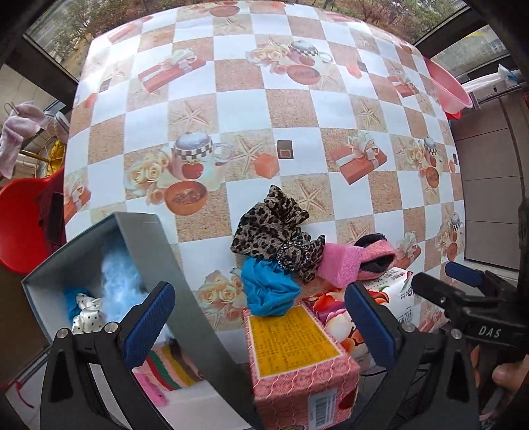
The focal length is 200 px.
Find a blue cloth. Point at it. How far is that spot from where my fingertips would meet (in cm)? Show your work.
Where the fingertips would meet: pixel (258, 278), depth: about 13.1 cm
Blue cloth: pixel (268, 291), depth: about 18.4 cm
Forward = object depth - fingertip depth = 18.4 - 13.1 = 5.3 cm
Right of the fingertips: about 0.9 cm
Down from the fingertips: about 2.7 cm
Straight-line distance = sqrt(forward^2 + right^2 + down^2) = sqrt(5.3^2 + 0.9^2 + 2.7^2) = 6.0 cm
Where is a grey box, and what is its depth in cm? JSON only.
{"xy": [165, 265], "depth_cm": 19.0}
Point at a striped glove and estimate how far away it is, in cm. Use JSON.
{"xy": [165, 367], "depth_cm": 21.2}
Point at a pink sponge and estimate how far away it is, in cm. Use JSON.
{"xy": [341, 261], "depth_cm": 18.8}
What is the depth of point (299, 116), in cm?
23.9
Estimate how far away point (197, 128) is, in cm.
22.4
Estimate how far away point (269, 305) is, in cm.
17.5
